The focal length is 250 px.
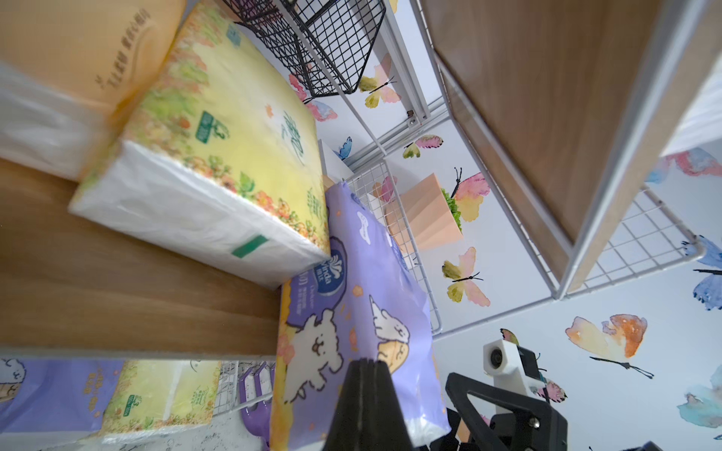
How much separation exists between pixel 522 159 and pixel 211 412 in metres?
0.362

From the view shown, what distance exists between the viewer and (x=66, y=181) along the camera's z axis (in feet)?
0.303

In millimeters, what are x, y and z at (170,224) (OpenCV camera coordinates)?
(-76, -2, 99)

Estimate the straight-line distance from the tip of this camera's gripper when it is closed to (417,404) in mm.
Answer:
25

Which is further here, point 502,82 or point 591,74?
point 502,82

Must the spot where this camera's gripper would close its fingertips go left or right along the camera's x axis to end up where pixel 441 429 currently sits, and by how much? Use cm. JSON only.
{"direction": "right", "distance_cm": 3.2}

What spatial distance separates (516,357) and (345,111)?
1.724ft

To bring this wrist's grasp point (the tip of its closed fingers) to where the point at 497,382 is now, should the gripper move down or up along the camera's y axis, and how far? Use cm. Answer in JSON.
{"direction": "down", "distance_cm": 9.6}

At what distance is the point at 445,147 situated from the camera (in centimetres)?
65.0

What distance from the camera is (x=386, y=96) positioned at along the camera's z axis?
0.569m

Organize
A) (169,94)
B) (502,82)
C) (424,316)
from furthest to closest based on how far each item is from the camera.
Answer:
(424,316) → (502,82) → (169,94)

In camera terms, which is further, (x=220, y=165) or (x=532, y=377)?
(x=532, y=377)

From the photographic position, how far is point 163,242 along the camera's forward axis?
0.107 m

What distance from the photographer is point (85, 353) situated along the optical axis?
84mm

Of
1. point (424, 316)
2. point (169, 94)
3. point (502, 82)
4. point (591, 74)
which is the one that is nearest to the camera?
point (591, 74)

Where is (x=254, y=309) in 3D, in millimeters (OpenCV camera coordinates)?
(-62, 42, 141)

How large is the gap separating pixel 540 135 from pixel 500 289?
20.91 inches

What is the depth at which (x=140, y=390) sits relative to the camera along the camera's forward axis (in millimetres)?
233

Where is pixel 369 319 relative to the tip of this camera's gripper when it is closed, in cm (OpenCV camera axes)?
(0.2, -1.6, 0.9)

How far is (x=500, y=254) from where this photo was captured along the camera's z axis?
562 mm

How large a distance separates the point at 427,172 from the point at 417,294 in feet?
1.838

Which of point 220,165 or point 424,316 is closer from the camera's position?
point 220,165

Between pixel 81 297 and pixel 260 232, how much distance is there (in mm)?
60

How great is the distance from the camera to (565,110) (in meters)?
0.076

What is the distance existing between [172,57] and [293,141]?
0.198ft

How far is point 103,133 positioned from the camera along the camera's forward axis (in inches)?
3.17

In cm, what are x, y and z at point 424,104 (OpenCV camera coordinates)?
(13.9, -27.2, 58.5)
